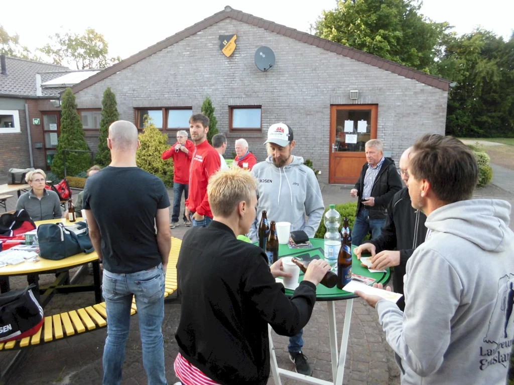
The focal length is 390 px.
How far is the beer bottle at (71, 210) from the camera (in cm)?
406.9
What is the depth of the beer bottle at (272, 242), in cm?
208.0
